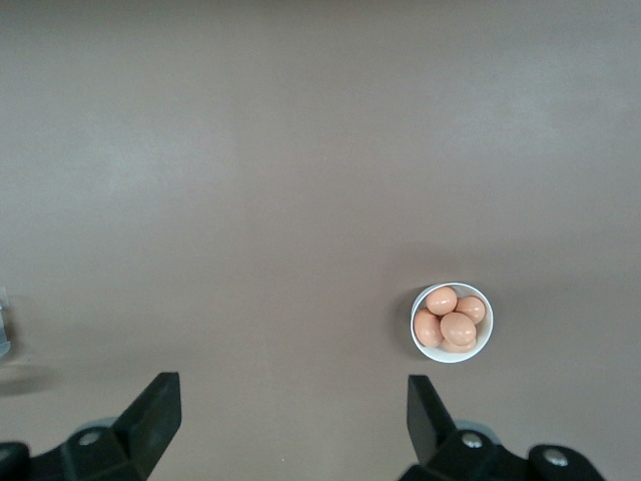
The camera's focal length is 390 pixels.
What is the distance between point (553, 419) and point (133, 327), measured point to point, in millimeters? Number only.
681
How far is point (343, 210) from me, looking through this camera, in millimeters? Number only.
571
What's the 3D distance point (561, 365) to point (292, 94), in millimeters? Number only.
586
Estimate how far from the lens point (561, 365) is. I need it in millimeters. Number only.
609
